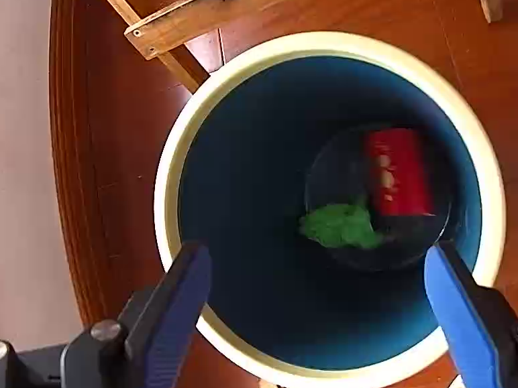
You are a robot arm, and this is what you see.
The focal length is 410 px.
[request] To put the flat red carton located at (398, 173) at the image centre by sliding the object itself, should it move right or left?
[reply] Left.
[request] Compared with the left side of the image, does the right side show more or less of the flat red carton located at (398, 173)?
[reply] More.
